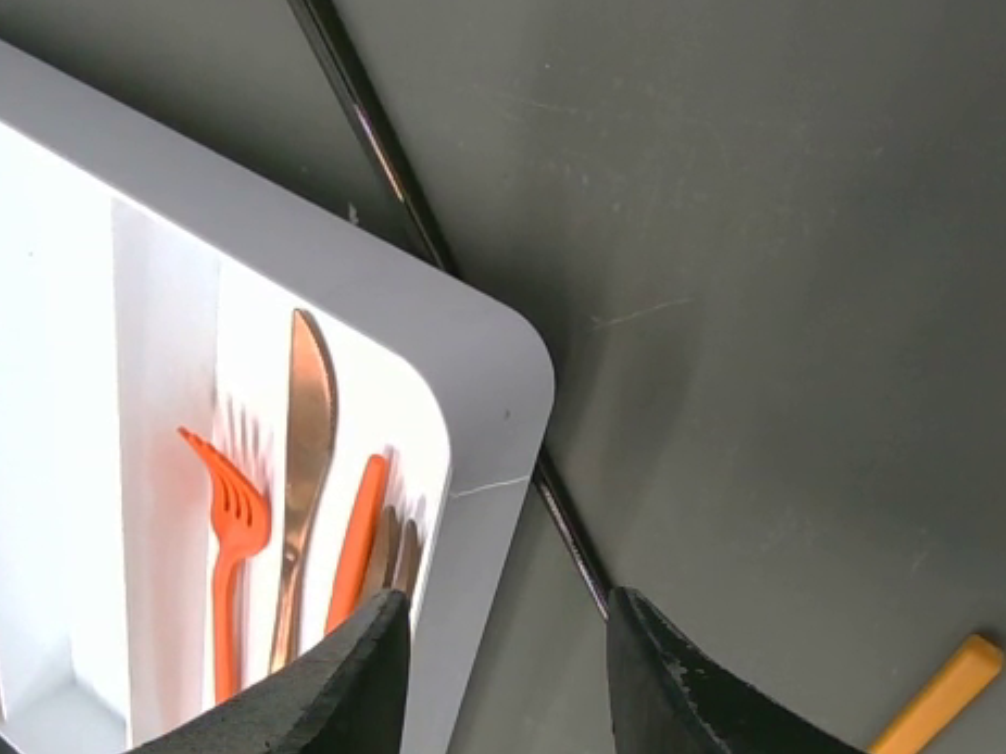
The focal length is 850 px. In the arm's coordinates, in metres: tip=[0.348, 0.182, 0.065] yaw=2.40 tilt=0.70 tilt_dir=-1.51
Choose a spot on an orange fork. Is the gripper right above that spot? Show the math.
Orange fork: pixel (240, 516)
Spot straight below the gripper: (616, 515)
Error right in the picture ≈ -0.112 m
Error up in the picture ≈ -0.026 m
Picture right, in the arm's axes = (cos(yaw), sin(yaw)) = (cos(2.40), sin(2.40)) = (-0.737, 0.675)
Picture up, in the arm's axes = (-sin(yaw), cos(yaw)) = (-0.675, -0.737)
Move = error right * picture right + error up * picture up = -0.112 * (-0.737, 0.675) + (-0.026) * (-0.675, -0.737) = (0.100, -0.056) m
Goal = tip + move = (0.348, 0.182) + (0.100, -0.056) = (0.448, 0.126) m
Length of the move = sqrt(0.100^2 + (-0.056)^2) = 0.115 m
Lined up (within 0.02 m)? 0.115 >= 0.02, so no
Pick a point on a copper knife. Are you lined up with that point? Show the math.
Copper knife: pixel (313, 409)
Spot straight below the gripper: (616, 515)
Error right in the picture ≈ -0.080 m
Error up in the picture ≈ 0.012 m
Picture right, in the arm's axes = (cos(yaw), sin(yaw)) = (cos(2.40), sin(2.40)) = (-0.737, 0.675)
Picture up, in the arm's axes = (-sin(yaw), cos(yaw)) = (-0.675, -0.737)
Move = error right * picture right + error up * picture up = -0.080 * (-0.737, 0.675) + 0.012 * (-0.675, -0.737) = (0.051, -0.063) m
Goal = tip + move = (0.348, 0.182) + (0.051, -0.063) = (0.399, 0.119) m
Length of the move = sqrt(0.051^2 + (-0.063)^2) = 0.081 m
Lined up (within 0.02 m)? 0.081 >= 0.02, so no
